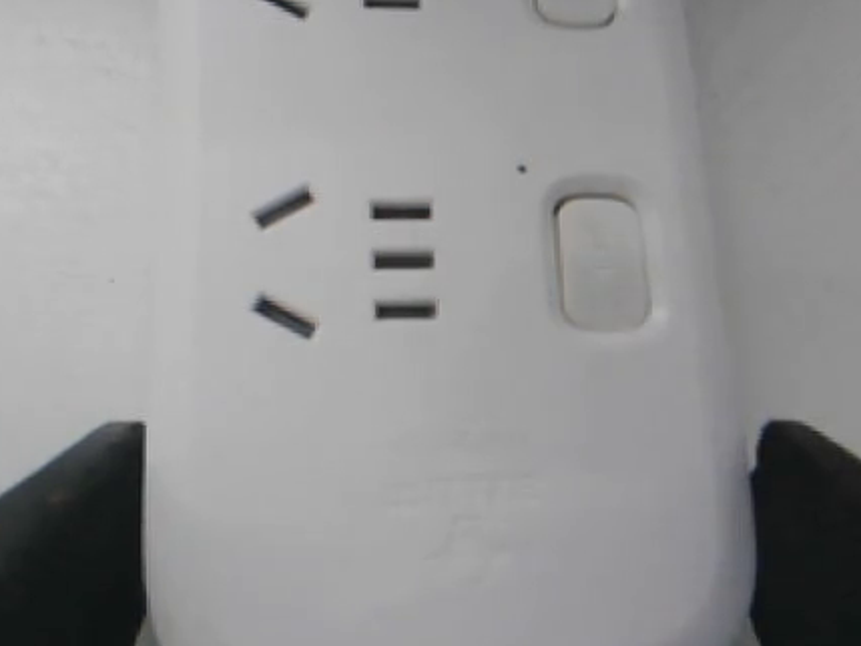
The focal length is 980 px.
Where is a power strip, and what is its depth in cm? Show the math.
Position in the image: (448, 454)
Edges: (159, 276), (713, 276)
Span in the image = 713 - 159 = 554 px
Real span ~ 6.9 cm
Distance = focal length * real span / span in the image = 980 * 6.9 / 554 = 12.2 cm
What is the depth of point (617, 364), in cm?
12.1
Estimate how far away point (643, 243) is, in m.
0.13
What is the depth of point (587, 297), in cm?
12.3
